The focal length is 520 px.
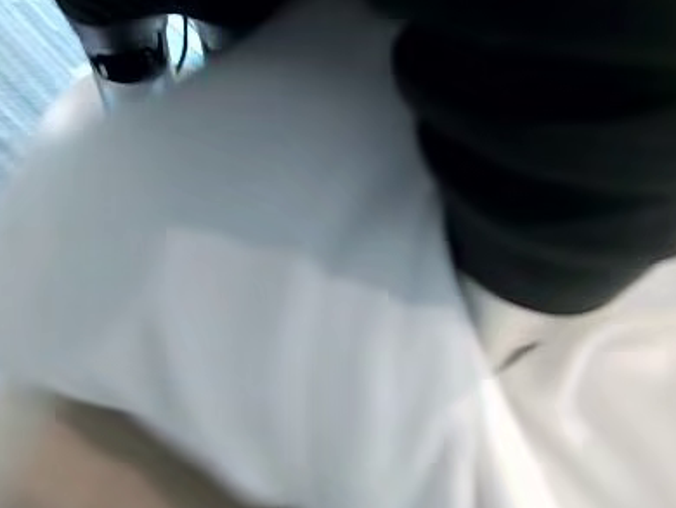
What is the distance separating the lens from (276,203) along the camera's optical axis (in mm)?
88

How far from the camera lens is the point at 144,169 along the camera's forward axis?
95mm

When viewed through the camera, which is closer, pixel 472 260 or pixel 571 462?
pixel 472 260

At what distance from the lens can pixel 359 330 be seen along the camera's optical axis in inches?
3.43

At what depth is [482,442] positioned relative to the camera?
9.1cm

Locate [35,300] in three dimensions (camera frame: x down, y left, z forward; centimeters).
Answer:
(1.1, 6.8, 11.3)

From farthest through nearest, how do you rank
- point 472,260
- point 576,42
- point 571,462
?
point 571,462
point 472,260
point 576,42

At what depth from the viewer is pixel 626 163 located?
6.3 centimetres

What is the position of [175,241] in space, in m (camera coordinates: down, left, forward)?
(-0.002, 0.029, 0.092)

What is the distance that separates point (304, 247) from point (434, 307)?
23 mm

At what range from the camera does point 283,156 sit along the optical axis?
3.48 inches

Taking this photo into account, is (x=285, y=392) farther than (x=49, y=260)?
No

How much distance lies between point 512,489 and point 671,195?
53 millimetres

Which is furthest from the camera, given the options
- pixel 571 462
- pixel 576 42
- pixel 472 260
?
pixel 571 462

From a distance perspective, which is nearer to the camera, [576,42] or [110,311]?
[576,42]

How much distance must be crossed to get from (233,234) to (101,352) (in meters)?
0.04

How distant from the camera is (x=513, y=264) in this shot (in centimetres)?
8.1

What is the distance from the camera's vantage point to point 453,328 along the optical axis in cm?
8.9

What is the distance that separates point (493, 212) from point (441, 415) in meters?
0.04

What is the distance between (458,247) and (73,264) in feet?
0.25

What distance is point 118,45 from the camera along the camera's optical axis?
9.7 centimetres

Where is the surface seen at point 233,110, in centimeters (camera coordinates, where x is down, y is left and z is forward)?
(-2.6, 1.9, 9.1)

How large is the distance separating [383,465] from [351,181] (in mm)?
48
